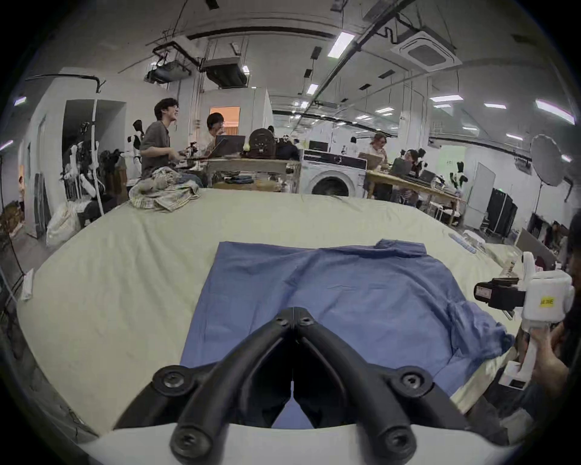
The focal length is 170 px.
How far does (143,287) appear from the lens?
0.815 ft

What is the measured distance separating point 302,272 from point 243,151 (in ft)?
4.586

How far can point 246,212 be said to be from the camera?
65.0cm

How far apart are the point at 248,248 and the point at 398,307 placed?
0.354 meters

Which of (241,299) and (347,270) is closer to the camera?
(241,299)

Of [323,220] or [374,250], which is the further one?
[323,220]

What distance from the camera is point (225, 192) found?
92.2 centimetres

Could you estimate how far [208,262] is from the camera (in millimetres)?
358

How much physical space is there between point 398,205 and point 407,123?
6.417 m

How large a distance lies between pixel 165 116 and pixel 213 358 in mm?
1810

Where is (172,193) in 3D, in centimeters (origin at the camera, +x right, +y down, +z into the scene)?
(-53.5, -18.0, 64.9)

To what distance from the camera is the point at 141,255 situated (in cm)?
32.4

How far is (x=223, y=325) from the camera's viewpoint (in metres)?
0.224

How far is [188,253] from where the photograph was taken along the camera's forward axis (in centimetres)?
37.1

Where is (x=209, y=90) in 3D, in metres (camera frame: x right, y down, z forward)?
(-2.823, -4.981, 4.193)

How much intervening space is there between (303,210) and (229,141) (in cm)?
124.0

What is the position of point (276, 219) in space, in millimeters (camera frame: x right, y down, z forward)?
(-52, -48, 617)

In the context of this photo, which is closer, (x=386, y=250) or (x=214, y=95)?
(x=386, y=250)

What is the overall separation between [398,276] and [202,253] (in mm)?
480

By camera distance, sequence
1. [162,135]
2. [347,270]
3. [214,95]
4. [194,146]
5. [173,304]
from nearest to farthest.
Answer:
[173,304]
[347,270]
[162,135]
[194,146]
[214,95]

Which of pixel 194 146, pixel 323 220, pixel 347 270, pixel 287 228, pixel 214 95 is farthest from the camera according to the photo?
pixel 214 95

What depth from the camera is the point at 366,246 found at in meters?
0.445

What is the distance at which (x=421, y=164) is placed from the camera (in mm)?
3209
